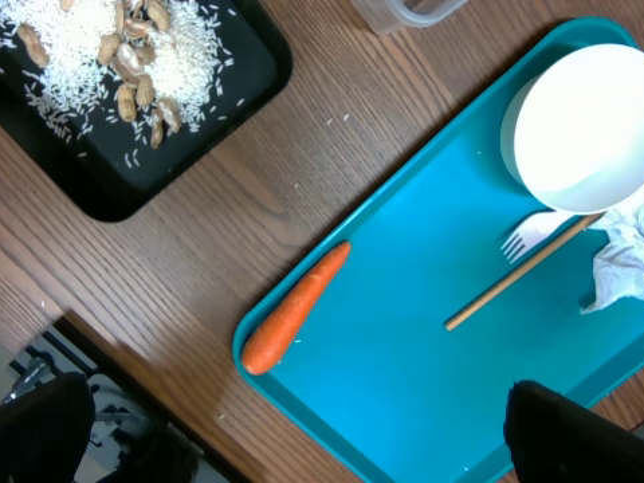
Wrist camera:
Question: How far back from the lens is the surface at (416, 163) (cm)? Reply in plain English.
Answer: Measured from the camera, the surface at (416, 163) is 35 centimetres away.

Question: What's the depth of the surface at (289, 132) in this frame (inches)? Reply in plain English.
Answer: The range from the camera to the surface at (289, 132) is 13 inches.

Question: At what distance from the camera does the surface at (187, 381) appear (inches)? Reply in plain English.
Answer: From the lens, the surface at (187, 381) is about 15 inches away.

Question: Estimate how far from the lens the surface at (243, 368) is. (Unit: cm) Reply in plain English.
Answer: From the viewpoint of this photo, the surface at (243, 368) is 38 centimetres away.

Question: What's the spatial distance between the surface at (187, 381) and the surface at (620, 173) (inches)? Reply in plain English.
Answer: The distance of the surface at (187, 381) from the surface at (620, 173) is about 16 inches.

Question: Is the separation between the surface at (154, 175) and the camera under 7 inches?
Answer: No

